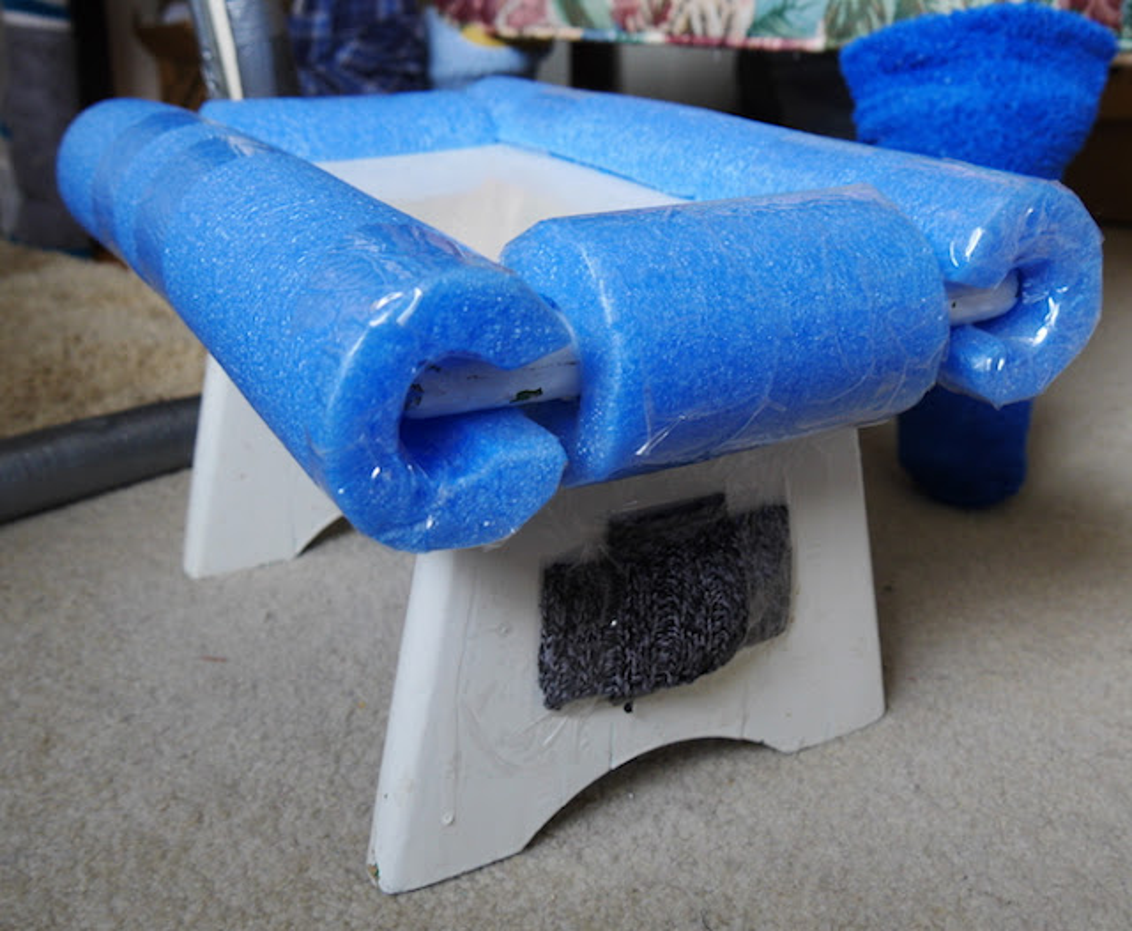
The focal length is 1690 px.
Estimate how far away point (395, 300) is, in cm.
47.0
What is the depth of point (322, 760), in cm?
66.7
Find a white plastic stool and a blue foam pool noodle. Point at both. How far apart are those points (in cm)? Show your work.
White plastic stool: at (492, 593), depth ~ 58.8 cm
Blue foam pool noodle: at (326, 317), depth ~ 47.9 cm
Difference in the image plane ~ 9.6 cm
Depth difference = 58.8 - 47.9 = 10.9 cm
Distance = sqrt(difference in the image plane**2 + depth difference**2) = sqrt(9.6**2 + 10.9**2) = 14.5 cm
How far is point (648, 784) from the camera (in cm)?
65.6
